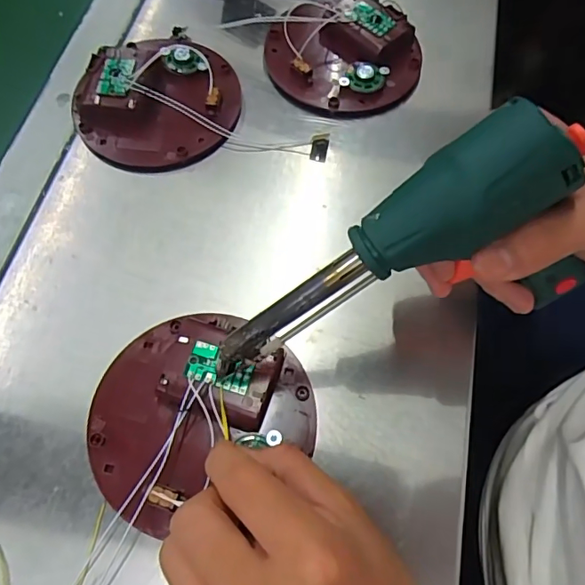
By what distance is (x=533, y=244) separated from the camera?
20.5 cm

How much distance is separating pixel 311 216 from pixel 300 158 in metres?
0.051

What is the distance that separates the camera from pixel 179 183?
350 millimetres

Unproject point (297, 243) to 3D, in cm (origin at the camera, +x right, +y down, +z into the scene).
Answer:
(0.3, -3.3, 33.4)

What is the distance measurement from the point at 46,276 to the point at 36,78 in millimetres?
781

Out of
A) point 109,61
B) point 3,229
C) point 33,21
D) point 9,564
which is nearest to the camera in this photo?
point 9,564

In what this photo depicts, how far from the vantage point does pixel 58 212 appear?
0.340m

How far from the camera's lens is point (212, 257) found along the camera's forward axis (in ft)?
1.073

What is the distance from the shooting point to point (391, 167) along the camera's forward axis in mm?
361

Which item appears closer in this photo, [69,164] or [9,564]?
[9,564]

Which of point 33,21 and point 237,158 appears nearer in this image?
point 237,158

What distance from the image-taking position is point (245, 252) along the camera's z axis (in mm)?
329

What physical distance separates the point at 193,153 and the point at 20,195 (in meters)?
0.122

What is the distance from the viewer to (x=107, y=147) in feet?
1.168

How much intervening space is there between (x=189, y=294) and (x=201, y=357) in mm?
56

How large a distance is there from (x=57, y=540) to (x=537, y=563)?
284mm

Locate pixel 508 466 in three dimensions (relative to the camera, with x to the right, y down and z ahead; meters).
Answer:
(0.155, 0.125, 0.361)

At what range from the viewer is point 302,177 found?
0.358 meters

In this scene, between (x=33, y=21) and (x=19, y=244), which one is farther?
(x=33, y=21)

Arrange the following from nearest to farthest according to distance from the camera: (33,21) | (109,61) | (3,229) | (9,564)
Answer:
(9,564), (3,229), (109,61), (33,21)

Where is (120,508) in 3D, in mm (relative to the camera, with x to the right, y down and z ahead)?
(-87, 110, 255)

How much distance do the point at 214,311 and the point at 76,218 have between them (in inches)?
4.70

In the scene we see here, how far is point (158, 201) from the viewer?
34.4 cm
